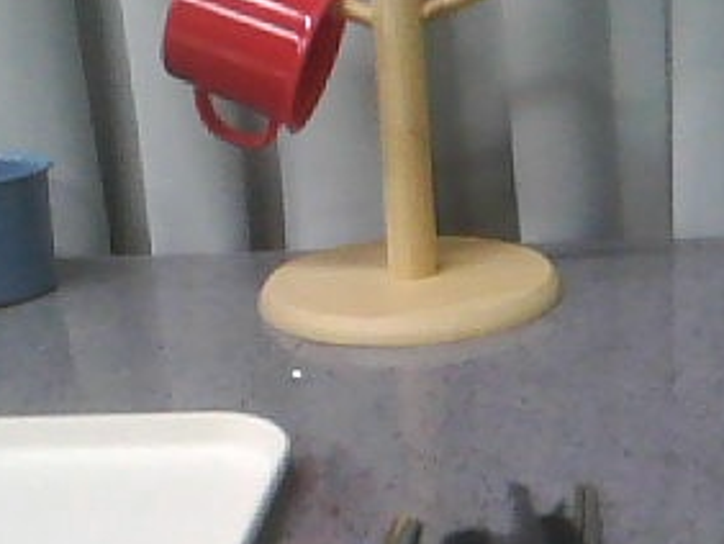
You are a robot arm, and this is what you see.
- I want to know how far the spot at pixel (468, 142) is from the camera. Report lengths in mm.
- ~723 millimetres
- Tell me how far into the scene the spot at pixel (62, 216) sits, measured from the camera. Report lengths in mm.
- ~759 millimetres
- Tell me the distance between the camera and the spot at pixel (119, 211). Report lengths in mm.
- ~773 millimetres
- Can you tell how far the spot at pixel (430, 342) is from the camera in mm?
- ~570 millimetres
